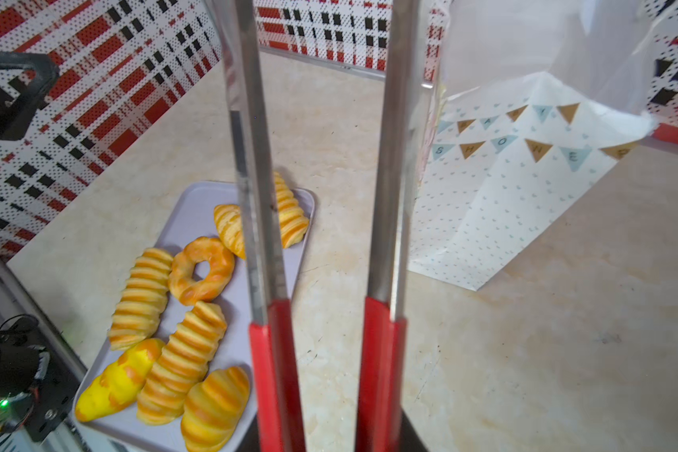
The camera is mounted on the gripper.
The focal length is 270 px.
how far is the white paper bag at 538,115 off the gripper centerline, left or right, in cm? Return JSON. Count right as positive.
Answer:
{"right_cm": 12.1}
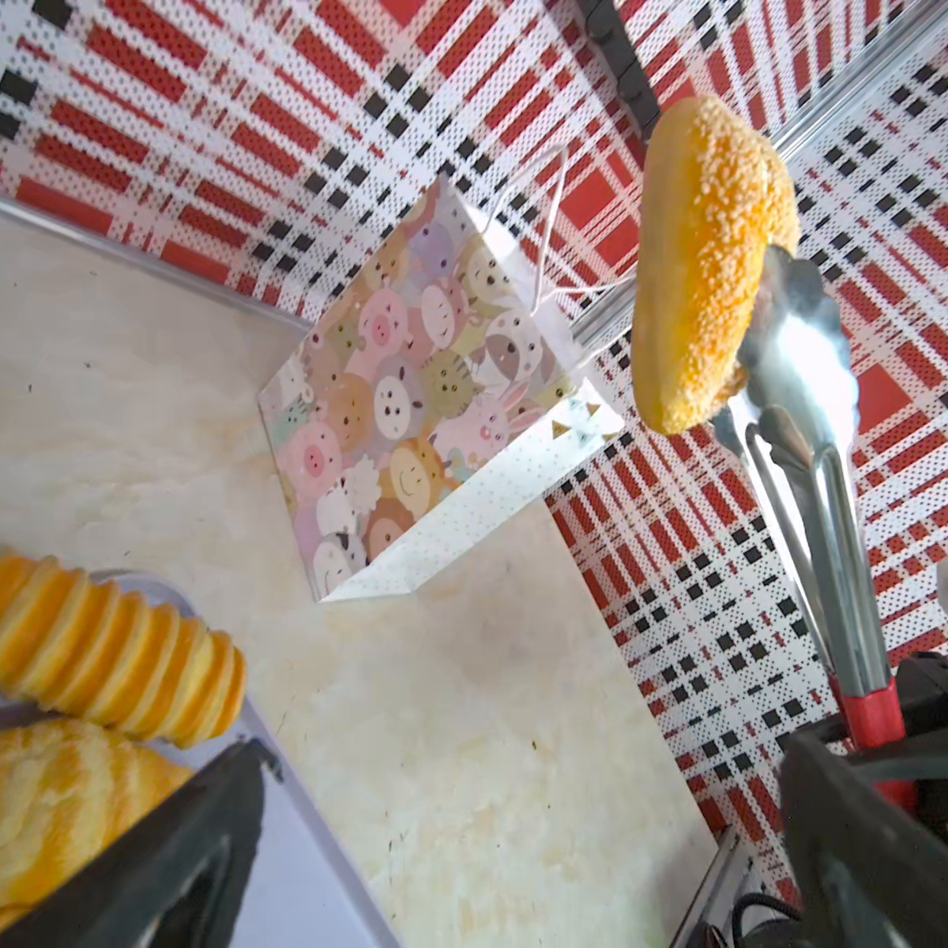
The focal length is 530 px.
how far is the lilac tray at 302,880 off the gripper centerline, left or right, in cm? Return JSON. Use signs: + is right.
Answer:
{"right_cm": -12.7}
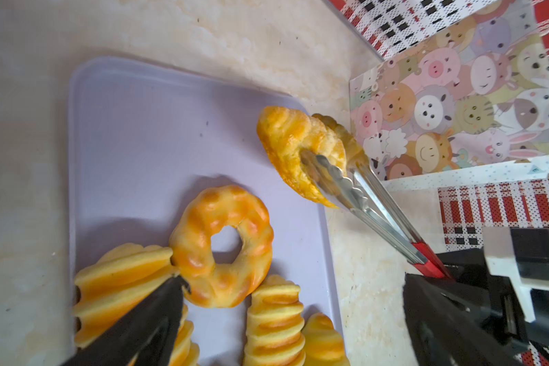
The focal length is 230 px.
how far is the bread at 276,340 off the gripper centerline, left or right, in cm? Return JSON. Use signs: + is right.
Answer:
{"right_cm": -1.5}
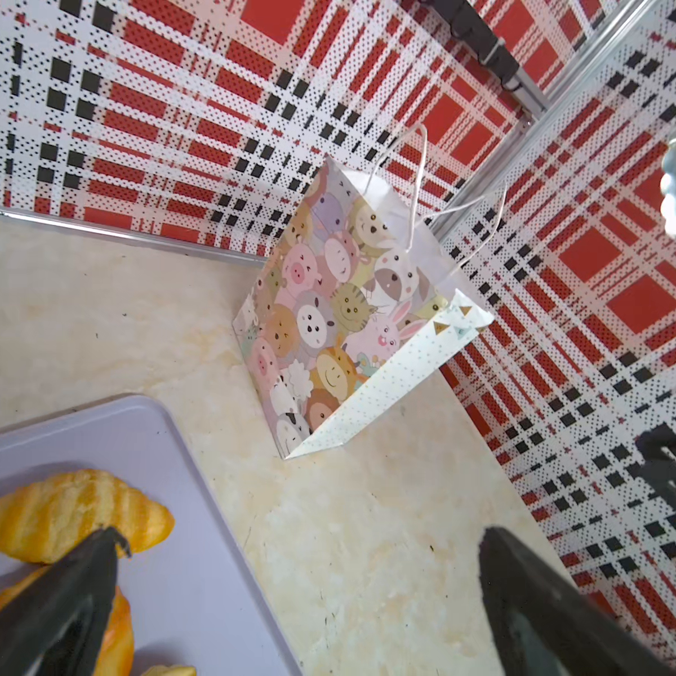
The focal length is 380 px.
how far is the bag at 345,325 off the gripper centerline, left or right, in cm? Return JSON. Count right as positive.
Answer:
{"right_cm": 5.3}
